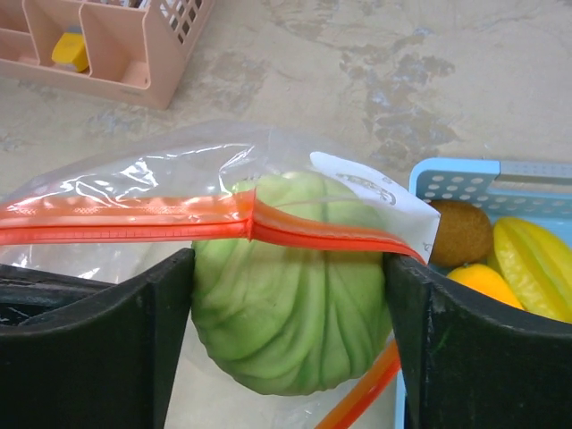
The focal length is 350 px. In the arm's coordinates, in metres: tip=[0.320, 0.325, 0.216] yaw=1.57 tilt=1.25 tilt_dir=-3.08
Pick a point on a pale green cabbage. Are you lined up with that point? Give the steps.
Pale green cabbage: at (292, 321)
Where the gripper would land if lowered straight down: (289, 256)
Gap right in the image ~ 0.005 m
Gap up in the image ~ -0.028 m
Image right, in the arm's axes = (cos(yaw), sin(yaw)) = (cos(1.57), sin(1.57)) = (0.001, 1.000)
Image up, in the arm's axes = (-sin(yaw), cos(yaw)) = (-1.000, 0.001)
Move = gap right * image right + gap up * image up = 0.005 * (0.001, 1.000) + (-0.028) * (-1.000, 0.001) = (0.028, 0.005) m
Goal = tip + move = (0.320, 0.325) + (0.028, 0.005) = (0.348, 0.330) m
Distance to move = sqrt(0.028**2 + 0.005**2) = 0.028 m
Lined up (within 0.02 m)? 0.028 >= 0.02, so no
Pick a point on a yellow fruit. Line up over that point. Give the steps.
Yellow fruit: at (479, 277)
Where the gripper would land if lowered straight down: (289, 256)
Gap right in the image ~ 0.123 m
Gap up in the image ~ 0.014 m, after correcting for the viewing angle (in raw pixels, the point is below the landing spot)
Image right, in the arm's axes = (cos(yaw), sin(yaw)) = (cos(1.57), sin(1.57)) = (0.001, 1.000)
Image up, in the arm's axes = (-sin(yaw), cos(yaw)) = (-1.000, 0.001)
Move = gap right * image right + gap up * image up = 0.123 * (0.001, 1.000) + 0.014 * (-1.000, 0.001) = (-0.014, 0.123) m
Goal = tip + move = (0.320, 0.325) + (-0.014, 0.123) = (0.306, 0.448) m
Distance to move = sqrt((-0.014)**2 + 0.123**2) = 0.124 m
Lined up to begin with (within 0.02 m)? 0.124 >= 0.02, so no
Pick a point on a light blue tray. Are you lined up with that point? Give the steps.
Light blue tray: at (531, 191)
Where the gripper would land if lowered straight down: (289, 256)
Gap right in the image ~ 0.173 m
Gap up in the image ~ 0.081 m
Image right, in the arm's axes = (cos(yaw), sin(yaw)) = (cos(1.57), sin(1.57)) = (0.001, 1.000)
Image up, in the arm's axes = (-sin(yaw), cos(yaw)) = (-1.000, 0.001)
Move = gap right * image right + gap up * image up = 0.173 * (0.001, 1.000) + 0.081 * (-1.000, 0.001) = (-0.081, 0.173) m
Goal = tip + move = (0.320, 0.325) + (-0.081, 0.173) = (0.239, 0.498) m
Distance to move = sqrt((-0.081)**2 + 0.173**2) = 0.191 m
Lined up (within 0.02 m)? 0.191 >= 0.02, so no
